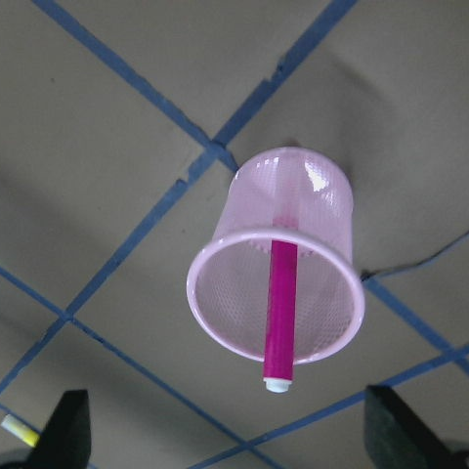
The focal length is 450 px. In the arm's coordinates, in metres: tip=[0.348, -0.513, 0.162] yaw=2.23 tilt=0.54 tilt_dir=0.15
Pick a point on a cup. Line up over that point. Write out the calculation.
Cup: pixel (307, 190)
Going straight down, the gripper lands at: (267, 239)
Error right in the image ≈ 0.016 m
Error up in the image ≈ 0.023 m
Image right, in the arm's axes = (cos(yaw), sin(yaw)) = (cos(2.23), sin(2.23)) = (-0.612, 0.790)
Image up, in the arm's axes = (-sin(yaw), cos(yaw)) = (-0.790, -0.612)
Move = error right * image right + error up * image up = 0.016 * (-0.612, 0.790) + 0.023 * (-0.790, -0.612) = (-0.028, -0.001) m
New position = tip + move = (0.348, -0.513) + (-0.028, -0.001) = (0.320, -0.514) m
Distance to move = sqrt((-0.028)^2 + (-0.001)^2) = 0.028 m
Lined up to begin with (within 0.02 m)? 0.028 >= 0.02, so no
